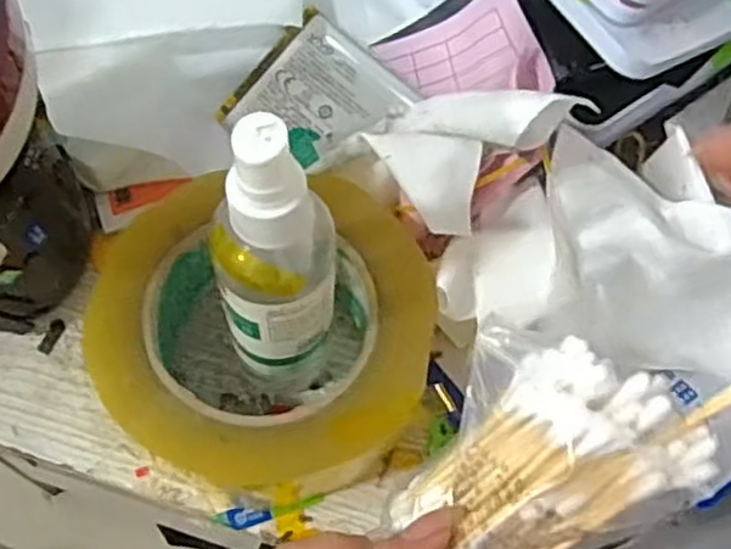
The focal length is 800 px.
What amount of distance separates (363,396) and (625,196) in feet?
0.398

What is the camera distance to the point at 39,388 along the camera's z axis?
0.312 m

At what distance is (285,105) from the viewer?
351 mm

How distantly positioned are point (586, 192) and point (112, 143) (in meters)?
0.188

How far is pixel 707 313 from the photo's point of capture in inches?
12.23

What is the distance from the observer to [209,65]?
35.4 centimetres

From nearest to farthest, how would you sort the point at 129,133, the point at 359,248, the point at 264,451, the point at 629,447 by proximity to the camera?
the point at 629,447 → the point at 264,451 → the point at 359,248 → the point at 129,133

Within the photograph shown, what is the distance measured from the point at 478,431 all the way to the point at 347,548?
0.050 meters

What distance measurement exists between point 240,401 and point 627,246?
0.155 m

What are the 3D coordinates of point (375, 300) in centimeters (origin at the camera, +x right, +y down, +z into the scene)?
(0.2, 1.0, 28.8)

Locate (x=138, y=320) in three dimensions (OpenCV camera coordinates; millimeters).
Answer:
(-82, 17, 279)

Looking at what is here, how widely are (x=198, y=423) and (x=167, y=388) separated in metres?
0.017

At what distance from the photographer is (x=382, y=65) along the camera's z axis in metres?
0.354

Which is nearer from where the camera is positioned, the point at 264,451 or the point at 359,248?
the point at 264,451

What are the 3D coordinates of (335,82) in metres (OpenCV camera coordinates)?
(-0.015, -0.081, 0.351)

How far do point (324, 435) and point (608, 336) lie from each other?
0.115m

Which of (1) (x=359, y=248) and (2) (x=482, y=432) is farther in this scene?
(1) (x=359, y=248)

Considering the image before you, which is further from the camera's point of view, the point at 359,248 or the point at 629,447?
the point at 359,248

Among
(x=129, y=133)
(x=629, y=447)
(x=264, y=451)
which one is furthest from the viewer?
(x=129, y=133)

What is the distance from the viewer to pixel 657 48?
0.297 m

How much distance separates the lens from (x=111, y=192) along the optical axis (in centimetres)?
33.6

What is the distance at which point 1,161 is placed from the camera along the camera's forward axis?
22.9cm

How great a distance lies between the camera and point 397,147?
0.952 feet
